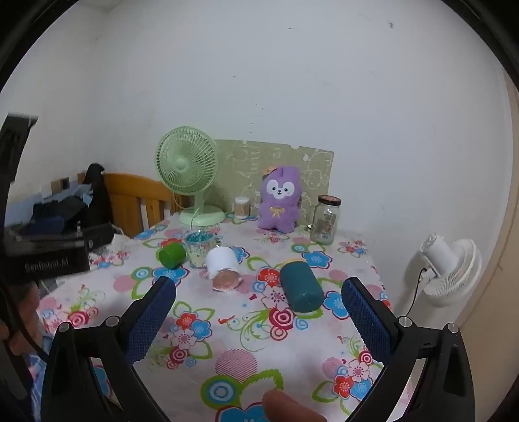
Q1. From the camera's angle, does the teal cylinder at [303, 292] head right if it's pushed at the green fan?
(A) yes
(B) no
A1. B

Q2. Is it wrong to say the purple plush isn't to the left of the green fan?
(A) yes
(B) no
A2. B

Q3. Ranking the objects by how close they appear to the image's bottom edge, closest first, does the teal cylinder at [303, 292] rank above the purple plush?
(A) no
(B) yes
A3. B

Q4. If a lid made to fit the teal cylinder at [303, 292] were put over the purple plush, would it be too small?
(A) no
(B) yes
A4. B

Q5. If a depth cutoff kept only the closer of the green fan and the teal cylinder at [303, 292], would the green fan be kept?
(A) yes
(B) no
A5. B

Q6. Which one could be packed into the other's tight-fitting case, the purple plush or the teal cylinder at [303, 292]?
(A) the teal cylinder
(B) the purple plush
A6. A

